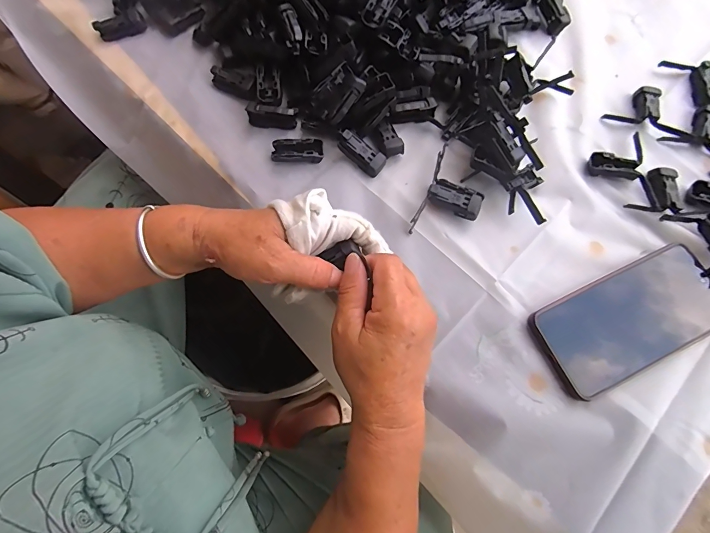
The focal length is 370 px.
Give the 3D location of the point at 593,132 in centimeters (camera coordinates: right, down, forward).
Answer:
(24.1, -13.6, 38.0)

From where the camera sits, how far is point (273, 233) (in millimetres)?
259

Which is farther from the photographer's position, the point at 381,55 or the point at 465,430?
the point at 381,55

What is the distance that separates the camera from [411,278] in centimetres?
27.2

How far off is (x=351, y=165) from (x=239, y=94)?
0.442 ft

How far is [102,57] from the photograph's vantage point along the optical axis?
36.7 centimetres

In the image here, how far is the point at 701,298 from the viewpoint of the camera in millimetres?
336

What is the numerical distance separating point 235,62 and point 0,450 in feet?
1.146

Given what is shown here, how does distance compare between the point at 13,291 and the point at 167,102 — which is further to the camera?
the point at 167,102

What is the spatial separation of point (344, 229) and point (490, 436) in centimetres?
19.6

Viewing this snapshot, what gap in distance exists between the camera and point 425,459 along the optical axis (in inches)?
12.33

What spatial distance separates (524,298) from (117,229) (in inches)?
13.10

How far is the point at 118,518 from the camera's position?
0.192 m

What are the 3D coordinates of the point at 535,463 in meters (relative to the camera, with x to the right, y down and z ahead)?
(0.135, 0.148, 0.290)

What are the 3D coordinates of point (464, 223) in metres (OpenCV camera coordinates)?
(0.101, -0.041, 0.348)

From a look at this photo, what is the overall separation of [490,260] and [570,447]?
0.511 feet

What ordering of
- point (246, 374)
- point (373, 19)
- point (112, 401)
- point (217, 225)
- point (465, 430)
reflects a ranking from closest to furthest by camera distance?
1. point (112, 401)
2. point (217, 225)
3. point (465, 430)
4. point (373, 19)
5. point (246, 374)

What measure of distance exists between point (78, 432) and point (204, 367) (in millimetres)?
271

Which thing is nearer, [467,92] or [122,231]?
[122,231]

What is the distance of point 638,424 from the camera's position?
0.300m

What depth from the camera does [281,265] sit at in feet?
0.843

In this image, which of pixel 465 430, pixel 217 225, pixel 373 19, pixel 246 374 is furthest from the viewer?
pixel 246 374

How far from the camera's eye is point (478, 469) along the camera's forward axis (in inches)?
11.63
